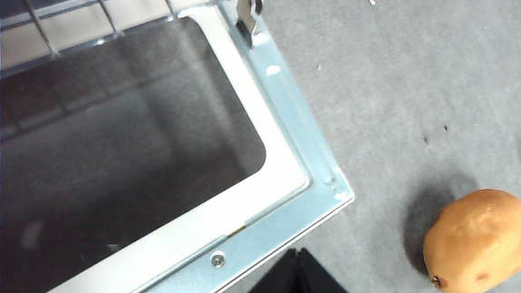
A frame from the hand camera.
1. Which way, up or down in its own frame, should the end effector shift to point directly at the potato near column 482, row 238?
down
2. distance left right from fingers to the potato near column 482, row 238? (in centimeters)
right by 12.0 centimeters
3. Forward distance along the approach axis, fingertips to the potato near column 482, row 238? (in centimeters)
roughly 13.4 centimeters
